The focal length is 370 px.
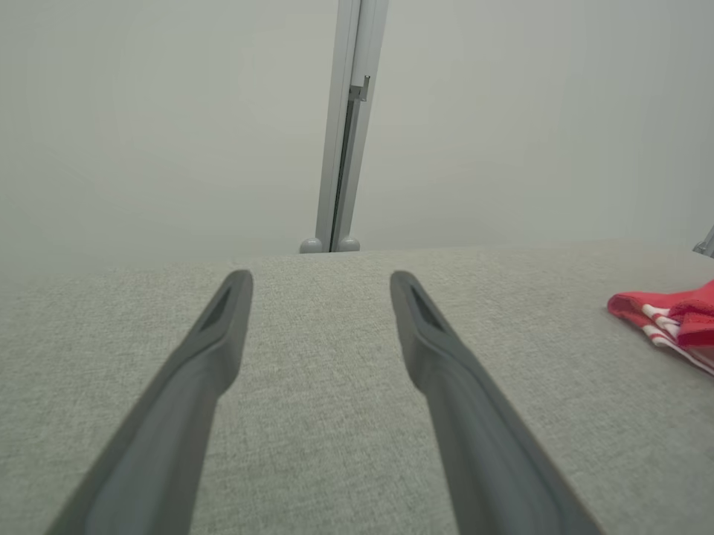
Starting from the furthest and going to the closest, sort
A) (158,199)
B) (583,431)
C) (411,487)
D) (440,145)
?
(440,145) > (158,199) > (583,431) > (411,487)

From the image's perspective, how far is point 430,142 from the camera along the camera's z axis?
0.606 meters

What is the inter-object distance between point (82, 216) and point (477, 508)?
58.8cm

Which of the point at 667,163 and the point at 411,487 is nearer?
the point at 411,487

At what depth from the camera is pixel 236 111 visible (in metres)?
0.480

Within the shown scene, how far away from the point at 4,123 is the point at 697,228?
4.903 feet

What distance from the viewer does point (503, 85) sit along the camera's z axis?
600 millimetres

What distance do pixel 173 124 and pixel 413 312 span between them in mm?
494

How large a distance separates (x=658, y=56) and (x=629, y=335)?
28.23 inches

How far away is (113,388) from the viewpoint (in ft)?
0.515

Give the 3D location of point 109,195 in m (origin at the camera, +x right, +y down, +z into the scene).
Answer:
(-0.344, -0.099, 0.473)

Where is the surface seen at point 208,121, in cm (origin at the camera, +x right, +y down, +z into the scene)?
(-20.2, -19.9, 47.4)

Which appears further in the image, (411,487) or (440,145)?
(440,145)

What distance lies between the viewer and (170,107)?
0.449 meters

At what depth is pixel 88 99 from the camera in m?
0.411

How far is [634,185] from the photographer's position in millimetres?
834

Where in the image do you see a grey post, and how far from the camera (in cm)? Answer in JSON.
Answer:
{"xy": [343, 125], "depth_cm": 54.9}

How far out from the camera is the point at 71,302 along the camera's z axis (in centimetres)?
21.2
